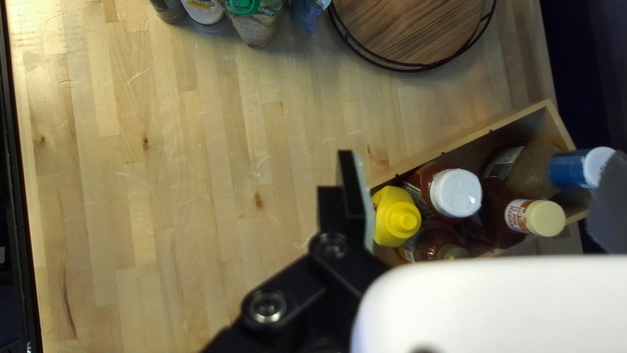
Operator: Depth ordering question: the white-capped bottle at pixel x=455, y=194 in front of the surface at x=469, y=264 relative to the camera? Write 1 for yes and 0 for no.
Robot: 0
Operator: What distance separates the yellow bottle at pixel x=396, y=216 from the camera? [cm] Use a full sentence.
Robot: The distance from the camera to the yellow bottle at pixel x=396, y=216 is 45.1 centimeters.
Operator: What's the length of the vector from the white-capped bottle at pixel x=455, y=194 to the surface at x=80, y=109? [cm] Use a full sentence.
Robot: As the crow flies, the white-capped bottle at pixel x=455, y=194 to the surface at x=80, y=109 is 49.4 centimeters.
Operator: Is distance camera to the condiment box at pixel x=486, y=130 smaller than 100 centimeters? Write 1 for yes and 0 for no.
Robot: 1
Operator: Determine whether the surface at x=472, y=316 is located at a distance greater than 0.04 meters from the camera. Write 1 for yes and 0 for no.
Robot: 1
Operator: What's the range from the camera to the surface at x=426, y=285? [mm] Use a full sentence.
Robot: The z-distance from the camera to the surface at x=426, y=285 is 89 millimeters.
